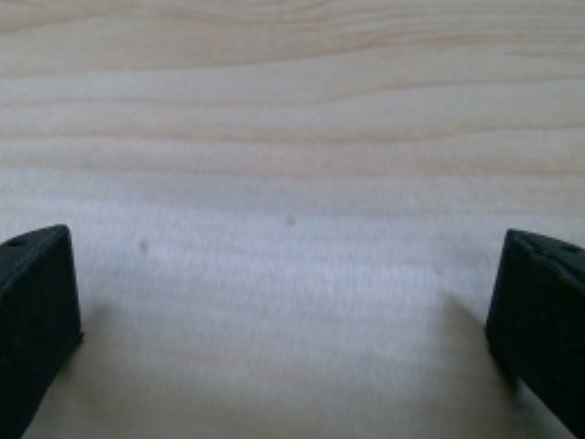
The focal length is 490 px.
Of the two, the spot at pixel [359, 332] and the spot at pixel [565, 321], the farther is the spot at pixel [359, 332].
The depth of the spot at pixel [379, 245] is 11.1 cm.
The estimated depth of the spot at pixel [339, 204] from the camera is 11.5 cm.
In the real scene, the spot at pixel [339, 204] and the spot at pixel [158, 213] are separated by 4.2 cm, point to point.
